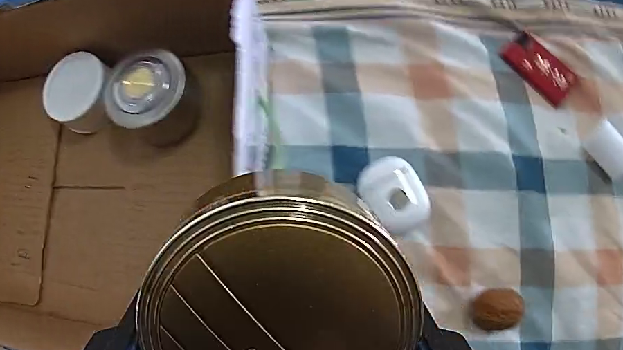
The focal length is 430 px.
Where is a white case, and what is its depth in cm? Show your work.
Pixel: (394, 202)
Edge pixels: (372, 162), (416, 228)
Span in the image = sqrt((416 - 372)^2 + (228 - 162)^2) = 79 px
True span ≈ 5.8 cm
Depth = focal length * true span / span in the image = 430 * 5.8 / 79 = 31.6 cm
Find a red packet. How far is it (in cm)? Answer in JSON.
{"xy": [538, 67], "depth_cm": 30.1}
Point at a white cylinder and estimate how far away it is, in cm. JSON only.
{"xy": [610, 146], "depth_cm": 26.3}
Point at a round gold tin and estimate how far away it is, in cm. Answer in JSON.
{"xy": [280, 312], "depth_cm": 8.5}
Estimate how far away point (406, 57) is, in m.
0.328
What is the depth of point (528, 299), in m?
0.275
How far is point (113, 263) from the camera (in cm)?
33.4
